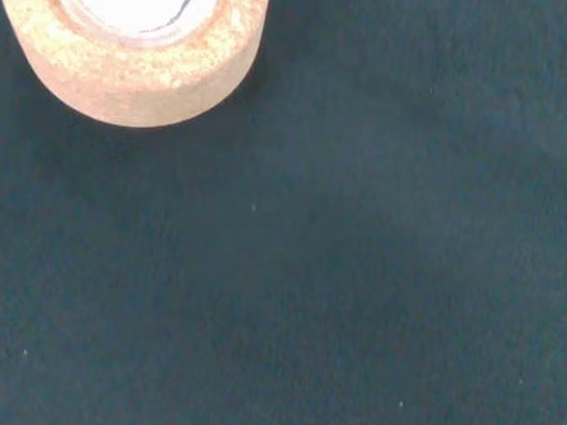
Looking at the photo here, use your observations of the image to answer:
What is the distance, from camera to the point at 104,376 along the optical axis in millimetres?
225

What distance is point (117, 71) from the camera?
0.219m

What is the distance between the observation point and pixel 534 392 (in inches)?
9.48

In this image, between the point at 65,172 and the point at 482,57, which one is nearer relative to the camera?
the point at 65,172

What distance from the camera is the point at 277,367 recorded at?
0.232 metres

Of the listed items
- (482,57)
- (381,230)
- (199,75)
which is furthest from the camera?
(482,57)

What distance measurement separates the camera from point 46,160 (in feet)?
0.780

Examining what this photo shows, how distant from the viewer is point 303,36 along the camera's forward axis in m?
0.260

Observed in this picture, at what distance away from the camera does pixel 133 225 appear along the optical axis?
236 mm

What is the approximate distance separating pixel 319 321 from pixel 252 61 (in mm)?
87

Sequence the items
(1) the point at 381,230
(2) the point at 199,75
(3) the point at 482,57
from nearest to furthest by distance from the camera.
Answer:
(2) the point at 199,75, (1) the point at 381,230, (3) the point at 482,57

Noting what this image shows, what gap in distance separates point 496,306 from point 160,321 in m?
0.105

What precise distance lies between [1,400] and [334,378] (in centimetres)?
9.5

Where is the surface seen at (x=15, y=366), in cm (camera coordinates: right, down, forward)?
(-7.6, 4.4, 22.2)

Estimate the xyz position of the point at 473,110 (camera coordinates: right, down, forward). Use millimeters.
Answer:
(64, -35, 262)

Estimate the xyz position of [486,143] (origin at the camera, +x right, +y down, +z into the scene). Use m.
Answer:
(0.068, -0.023, 0.259)

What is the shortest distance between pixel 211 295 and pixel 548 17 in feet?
0.506

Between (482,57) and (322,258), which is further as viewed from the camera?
(482,57)

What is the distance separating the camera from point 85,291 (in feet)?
0.754

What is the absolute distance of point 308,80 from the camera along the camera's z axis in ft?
0.841

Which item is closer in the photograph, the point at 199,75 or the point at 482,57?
the point at 199,75

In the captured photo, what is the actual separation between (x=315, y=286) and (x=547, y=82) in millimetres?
109

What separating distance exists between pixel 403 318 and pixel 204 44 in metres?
0.103
